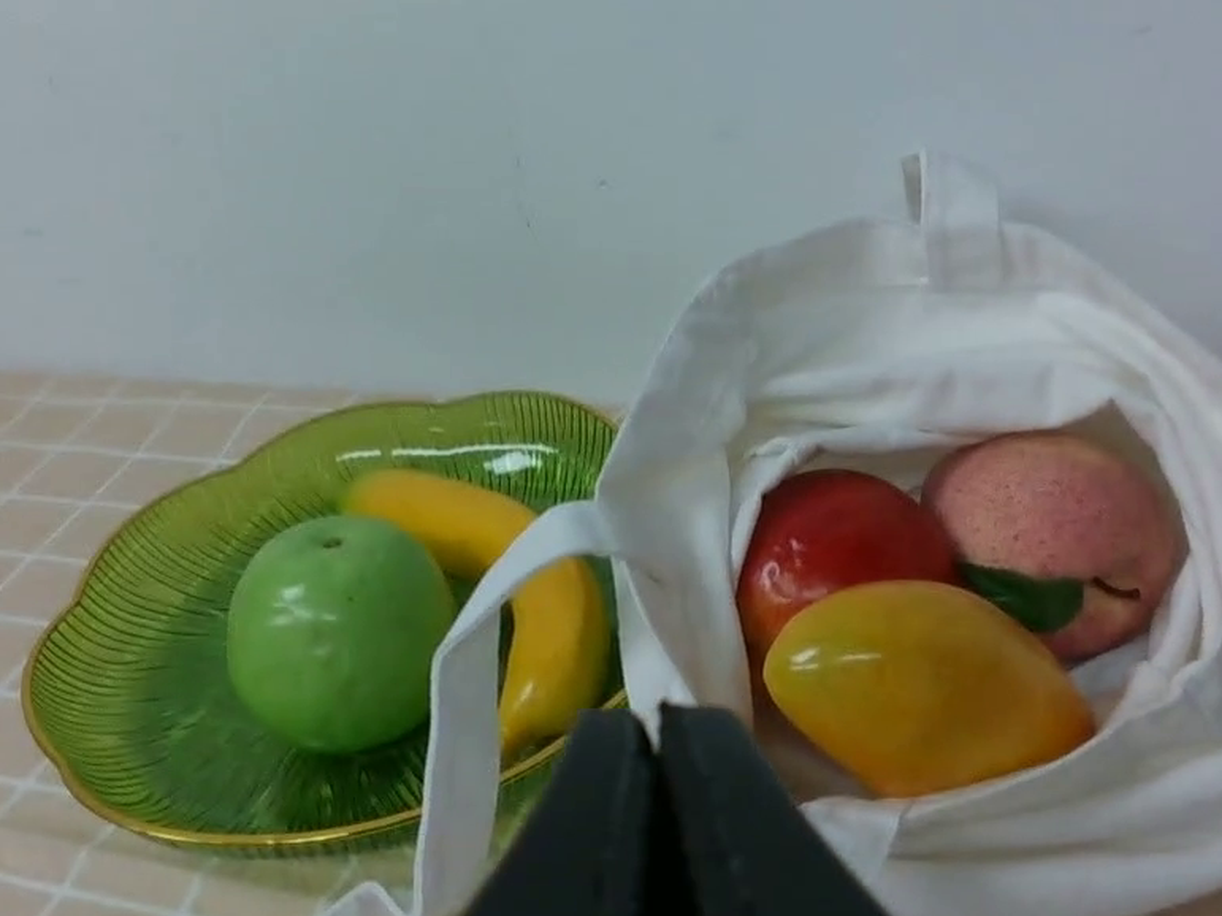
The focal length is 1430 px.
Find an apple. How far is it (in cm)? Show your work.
Pixel: (341, 596)
Edge pixels: (305, 749), (366, 517)
Size in the image = √((366 - 305)² + (749 - 517)²) = 240 px
True size ≈ 8.2 cm
Depth = focal length · true size / size in the image = 1430 · 8.2 / 240 = 48.9 cm
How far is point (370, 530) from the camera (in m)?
0.509
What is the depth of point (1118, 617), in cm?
46.0
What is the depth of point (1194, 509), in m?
0.422
